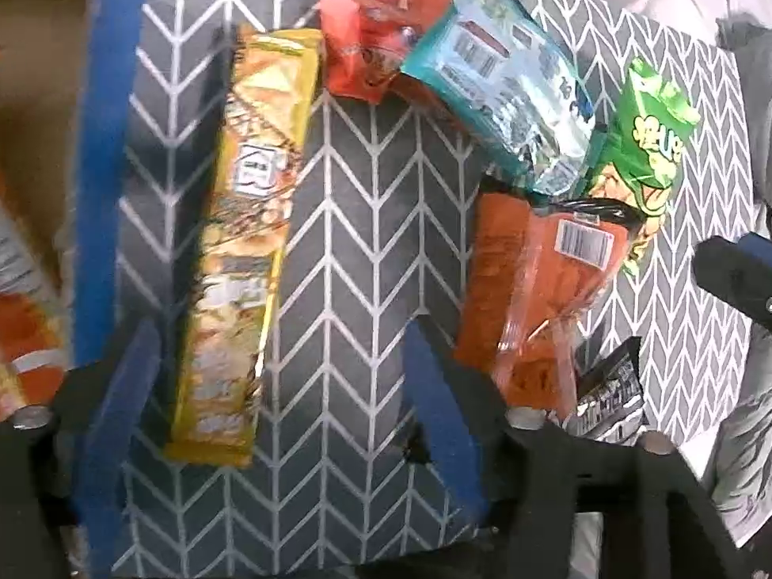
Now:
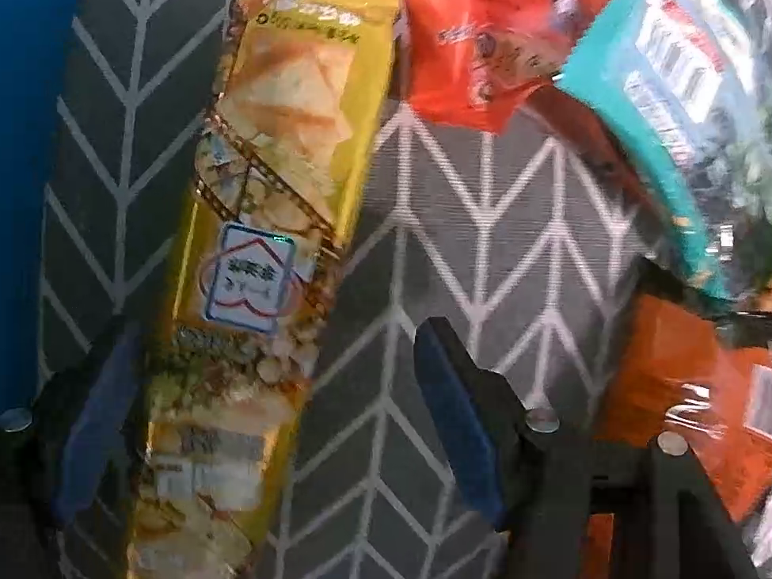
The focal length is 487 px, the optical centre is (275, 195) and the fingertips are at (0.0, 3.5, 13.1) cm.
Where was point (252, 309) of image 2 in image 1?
[257, 185]
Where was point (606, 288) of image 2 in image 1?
[458, 193]
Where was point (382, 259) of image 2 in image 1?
[318, 173]
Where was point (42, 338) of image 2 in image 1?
[121, 243]
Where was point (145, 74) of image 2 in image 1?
[181, 75]
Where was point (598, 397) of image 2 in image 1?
[466, 262]
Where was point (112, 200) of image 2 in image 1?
[165, 148]
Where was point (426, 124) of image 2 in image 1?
[337, 100]
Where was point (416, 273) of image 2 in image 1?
[338, 182]
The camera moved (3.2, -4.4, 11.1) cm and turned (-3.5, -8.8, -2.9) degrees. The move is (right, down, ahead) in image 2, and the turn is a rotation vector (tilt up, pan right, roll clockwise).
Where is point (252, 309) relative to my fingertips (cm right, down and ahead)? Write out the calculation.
In image 1: (257, 185)
Lens distortion: small
Without the rotation = (257, 185) rotated by (3.5, 8.8, 2.9) degrees = (333, 156)
Parallax in y = 156 - 309 = -153 px
Pixels from centre = 156 - 195 = -39 px
Depth = (focal length * move down - pixels from centre * move ahead) / parallax = (487 * (-4.4) - (-39) * 11.1) / (-153) = (-2142.8 - (-432.9)) / (-153) = -1709.9 / (-153) = 11.2 cm
Right of the camera = (x - centre x) * depth / focal length = (252 - 275) * 11.2 / 487 = -0.5 cm
Down from the camera = (y - centre y) * depth / focal length = (309 - 195) * 11.2 / 487 = 2.6 cm
From the fingertips = (right, down, depth) - fingertips = (-0.5, 2.6, 11.2) - (0.0, 3.5, 13.1) = (-0.5, -0.9, -1.9) cm
If I closed now, would that point be between the fingertips? maybe
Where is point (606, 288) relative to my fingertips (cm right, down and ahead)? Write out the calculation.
In image 1: (458, 193)
Lens distortion: too large to triangulate
Depth by eye: about 13.9 cm
Right of the camera: about 11.6 cm
Down from the camera: about 3.3 cm
From the fingertips = (right, down, depth) - fingertips = (11.6, 3.3, 13.9) - (0.0, 3.5, 13.1) = (11.6, -0.2, 0.8) cm
If I closed now, would that point be between the fingertips? no
